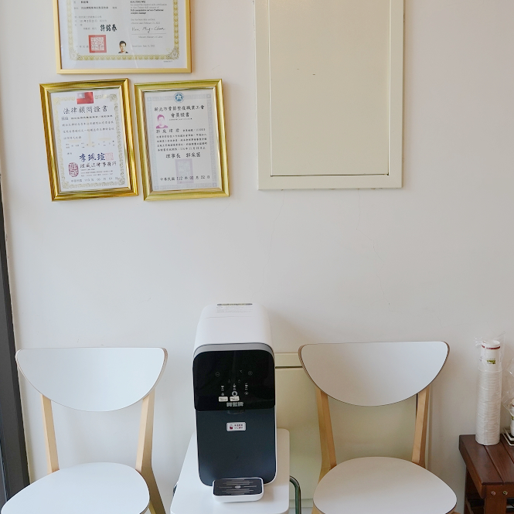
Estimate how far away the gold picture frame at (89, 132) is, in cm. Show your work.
Edge pixels: (82, 81), (92, 198)
True span ≈ 33.5 cm
Span in the image = sqrt((92 - 82)^2 + (198 - 81)^2) = 117 px
Focal length ≈ 720 px
Depth = focal length * true span / span in the image = 720 * 33.5 / 117 = 206.2 cm
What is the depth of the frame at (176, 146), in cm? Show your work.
Edge pixels: (181, 81), (181, 198)
True span ≈ 33.8 cm
Span in the image = 198 - 81 = 117 px
Depth = focal length * true span / span in the image = 720 * 33.8 / 117 = 208.0 cm
